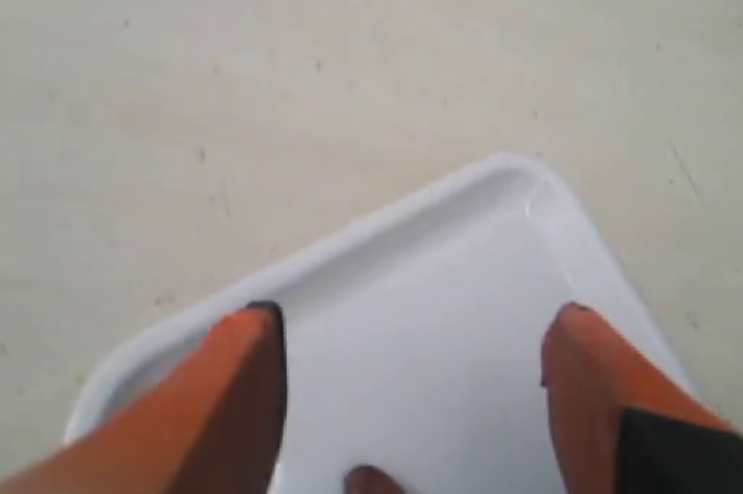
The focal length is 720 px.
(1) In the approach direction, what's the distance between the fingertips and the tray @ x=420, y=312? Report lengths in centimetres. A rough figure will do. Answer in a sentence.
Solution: Counting only the direction the gripper points, the tray is ahead of the jaw tips by 10 centimetres.
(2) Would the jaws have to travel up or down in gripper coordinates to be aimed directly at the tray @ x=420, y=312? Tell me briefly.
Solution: The gripper should go down.
